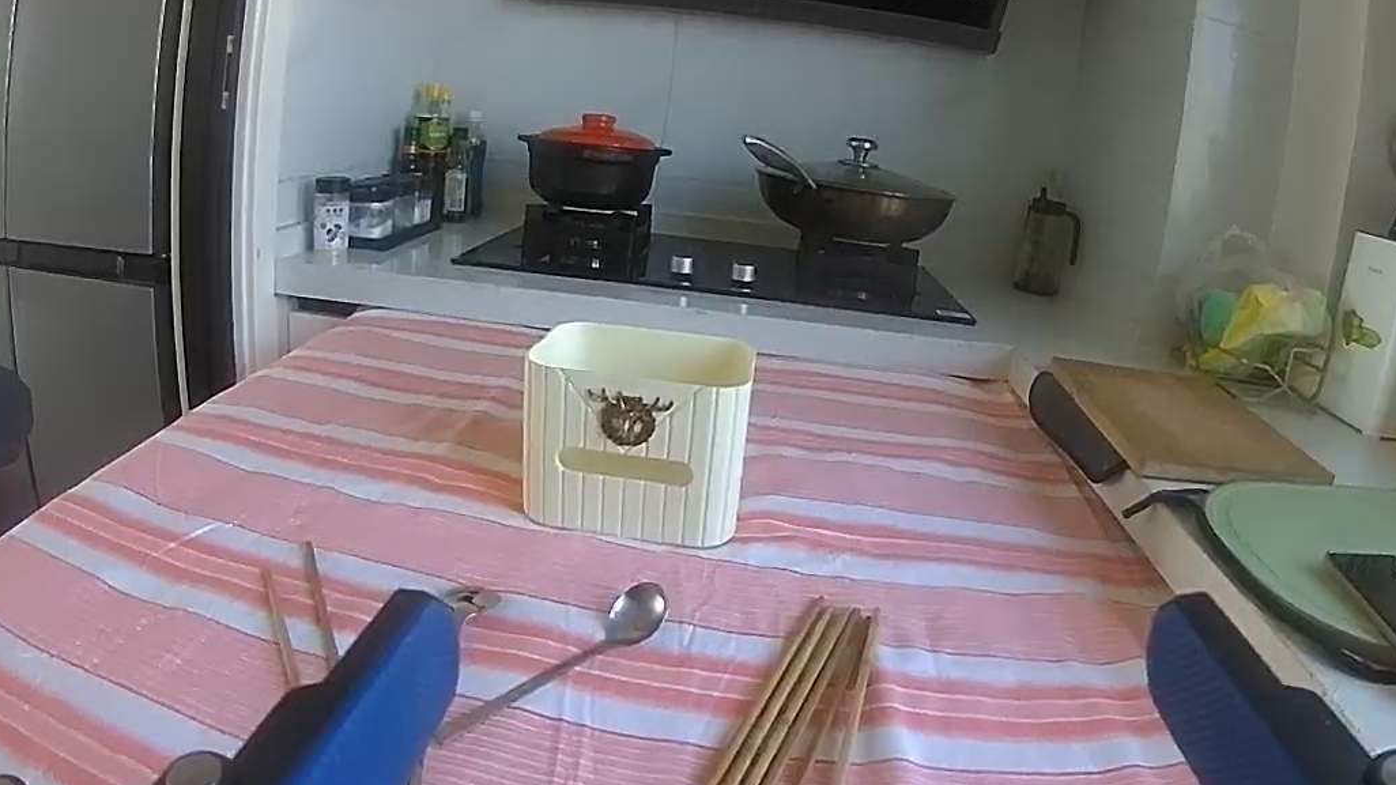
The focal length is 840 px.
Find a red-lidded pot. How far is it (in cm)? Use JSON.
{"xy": [593, 162], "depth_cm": 123.3}
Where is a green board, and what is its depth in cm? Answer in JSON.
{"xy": [1313, 524], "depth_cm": 56.6}
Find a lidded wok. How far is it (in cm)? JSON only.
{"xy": [852, 203], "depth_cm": 120.4}
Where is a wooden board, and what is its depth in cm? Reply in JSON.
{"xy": [1183, 434], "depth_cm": 74.3}
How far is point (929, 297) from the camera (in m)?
1.283
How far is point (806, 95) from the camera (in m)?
1.539
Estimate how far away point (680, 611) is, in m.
0.512
